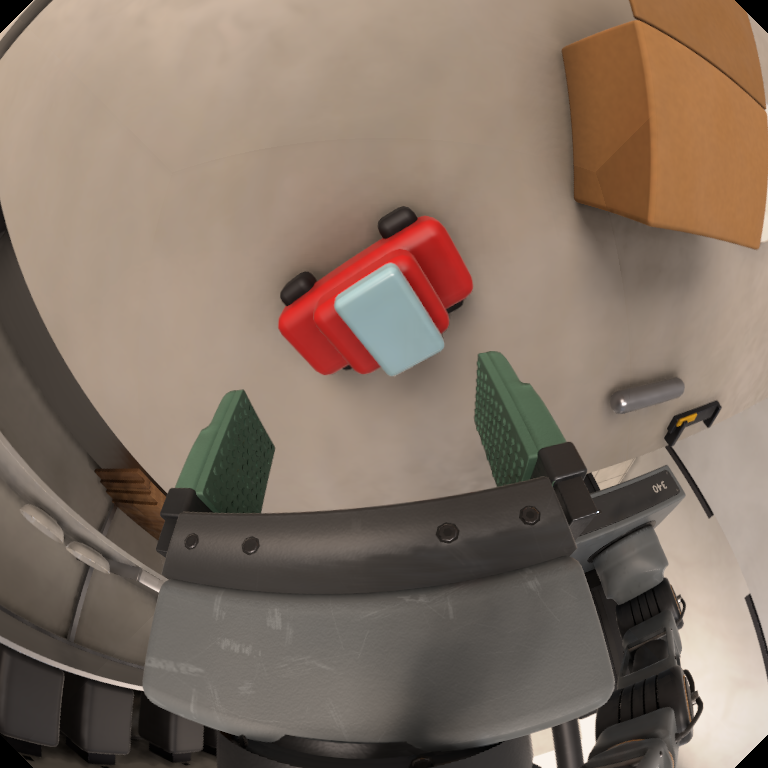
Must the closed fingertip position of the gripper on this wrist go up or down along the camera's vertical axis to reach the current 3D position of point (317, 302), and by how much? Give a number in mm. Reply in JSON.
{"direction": "up", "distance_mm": 54}

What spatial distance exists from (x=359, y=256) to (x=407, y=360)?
0.229 ft

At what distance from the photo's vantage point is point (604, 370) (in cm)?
26.3

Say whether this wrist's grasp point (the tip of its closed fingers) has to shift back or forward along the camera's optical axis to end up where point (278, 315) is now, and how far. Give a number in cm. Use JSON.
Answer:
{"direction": "forward", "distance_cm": 8.5}

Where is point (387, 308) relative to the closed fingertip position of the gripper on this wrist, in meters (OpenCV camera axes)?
(0.010, -0.044, 0.010)

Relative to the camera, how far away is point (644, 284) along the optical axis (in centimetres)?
20.5

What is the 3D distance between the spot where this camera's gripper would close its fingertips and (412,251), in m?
0.089

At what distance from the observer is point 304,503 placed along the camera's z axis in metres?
0.372

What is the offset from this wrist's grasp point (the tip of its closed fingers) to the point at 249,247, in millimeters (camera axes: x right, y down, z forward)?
(-82, -101, 52)

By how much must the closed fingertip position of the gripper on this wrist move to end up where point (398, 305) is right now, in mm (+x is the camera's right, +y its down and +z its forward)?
(15, -45, 9)

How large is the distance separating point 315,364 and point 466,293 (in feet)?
0.345

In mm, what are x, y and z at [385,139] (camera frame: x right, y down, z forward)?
(1, -145, 147)

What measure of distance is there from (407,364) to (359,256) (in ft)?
0.234

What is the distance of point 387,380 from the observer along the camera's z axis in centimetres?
25.8

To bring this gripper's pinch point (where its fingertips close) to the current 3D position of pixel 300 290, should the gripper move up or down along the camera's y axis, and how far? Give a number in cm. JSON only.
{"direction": "up", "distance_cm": 6.7}

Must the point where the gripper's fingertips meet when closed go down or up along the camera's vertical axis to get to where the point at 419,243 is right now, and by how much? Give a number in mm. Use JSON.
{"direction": "up", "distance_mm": 85}

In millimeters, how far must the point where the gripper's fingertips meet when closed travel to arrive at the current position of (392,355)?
37

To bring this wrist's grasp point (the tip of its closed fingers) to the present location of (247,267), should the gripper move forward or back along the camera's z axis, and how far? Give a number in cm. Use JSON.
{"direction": "forward", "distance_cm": 6.1}

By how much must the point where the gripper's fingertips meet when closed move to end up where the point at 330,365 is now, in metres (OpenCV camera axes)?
(-0.026, -0.021, 0.070)

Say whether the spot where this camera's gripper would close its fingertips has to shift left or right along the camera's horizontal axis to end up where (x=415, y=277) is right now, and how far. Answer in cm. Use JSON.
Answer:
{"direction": "right", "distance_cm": 2.3}
